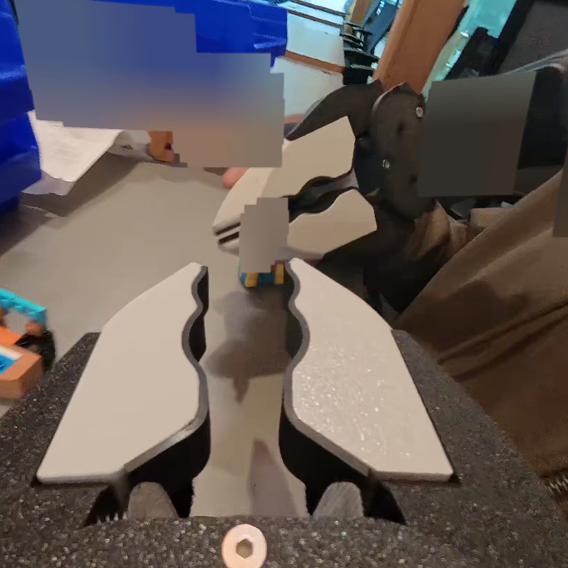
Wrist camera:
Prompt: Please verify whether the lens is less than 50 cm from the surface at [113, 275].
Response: yep

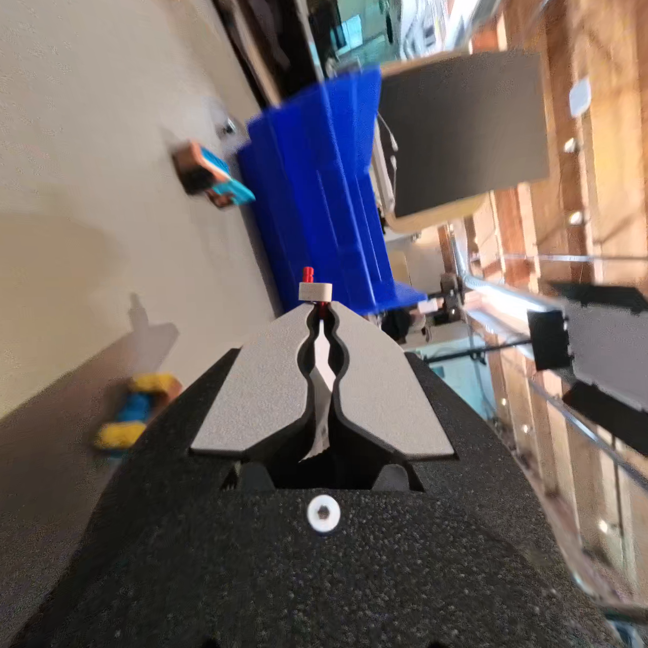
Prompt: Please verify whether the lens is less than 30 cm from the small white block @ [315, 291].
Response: yep

